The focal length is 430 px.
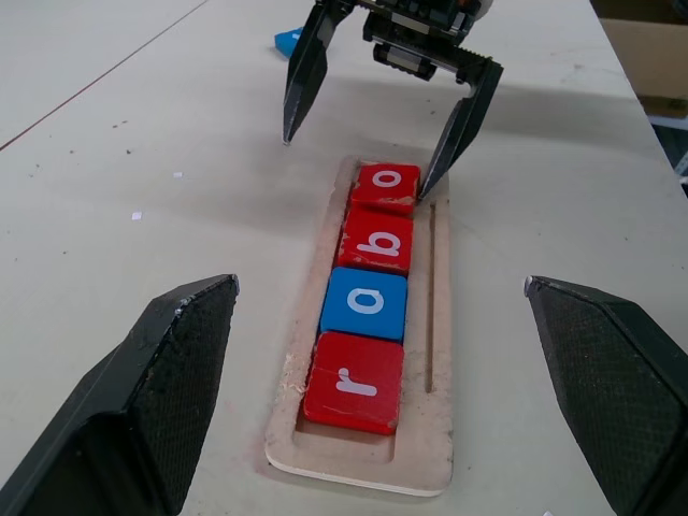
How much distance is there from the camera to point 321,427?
0.139 metres

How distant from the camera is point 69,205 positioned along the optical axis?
0.211 meters

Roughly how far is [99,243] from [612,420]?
0.673 ft

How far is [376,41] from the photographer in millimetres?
219

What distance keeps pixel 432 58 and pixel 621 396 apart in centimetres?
19.1

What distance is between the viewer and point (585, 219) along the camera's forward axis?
223mm

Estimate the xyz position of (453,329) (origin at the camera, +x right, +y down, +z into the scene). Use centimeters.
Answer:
(4.4, 2.7, 17.0)

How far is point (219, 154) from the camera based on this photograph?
9.63 inches

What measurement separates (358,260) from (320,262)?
0.056 ft

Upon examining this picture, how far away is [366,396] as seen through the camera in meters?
0.141

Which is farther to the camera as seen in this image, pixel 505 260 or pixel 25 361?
pixel 505 260

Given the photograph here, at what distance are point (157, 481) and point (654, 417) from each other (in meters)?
0.076

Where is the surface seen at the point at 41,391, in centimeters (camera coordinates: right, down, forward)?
(-10.8, 4.6, 14.9)

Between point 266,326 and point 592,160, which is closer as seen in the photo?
point 266,326

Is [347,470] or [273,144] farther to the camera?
[273,144]

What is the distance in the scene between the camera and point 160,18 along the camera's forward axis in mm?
366

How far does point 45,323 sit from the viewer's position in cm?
16.6

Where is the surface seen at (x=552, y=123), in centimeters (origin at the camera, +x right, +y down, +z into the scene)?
(14.4, -9.6, 29.0)

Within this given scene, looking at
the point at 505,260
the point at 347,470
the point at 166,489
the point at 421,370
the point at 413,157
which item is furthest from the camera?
the point at 413,157

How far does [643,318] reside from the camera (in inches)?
2.85

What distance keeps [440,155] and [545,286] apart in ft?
0.412

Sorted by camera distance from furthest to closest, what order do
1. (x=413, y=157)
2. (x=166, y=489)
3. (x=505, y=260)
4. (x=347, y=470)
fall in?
(x=413, y=157), (x=505, y=260), (x=347, y=470), (x=166, y=489)

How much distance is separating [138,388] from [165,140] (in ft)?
0.740
